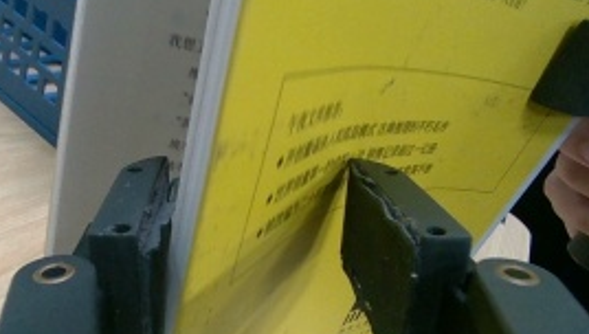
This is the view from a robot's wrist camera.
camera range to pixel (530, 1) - 12.5cm.
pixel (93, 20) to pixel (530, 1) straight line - 10.2cm.
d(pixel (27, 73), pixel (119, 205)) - 24.5cm.
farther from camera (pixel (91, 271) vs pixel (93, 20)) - Pixel (93, 20).
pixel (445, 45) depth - 11.2cm.
